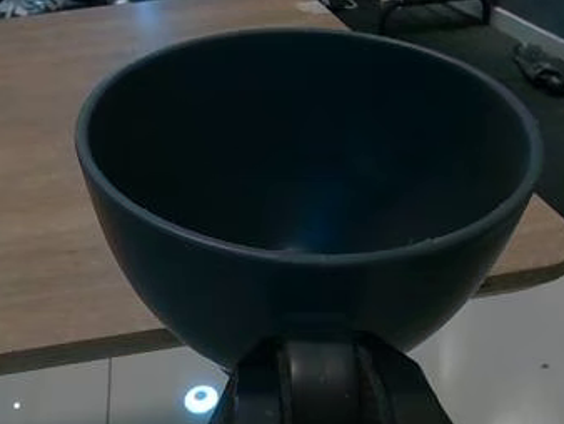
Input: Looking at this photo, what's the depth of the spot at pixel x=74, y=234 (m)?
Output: Looks like 0.328 m.
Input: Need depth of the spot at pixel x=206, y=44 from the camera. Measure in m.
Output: Roughly 0.156 m from the viewpoint.
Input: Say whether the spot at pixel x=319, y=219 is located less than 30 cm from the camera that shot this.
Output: yes
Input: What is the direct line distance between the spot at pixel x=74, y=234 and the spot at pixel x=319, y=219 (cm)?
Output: Just about 18.7 cm.
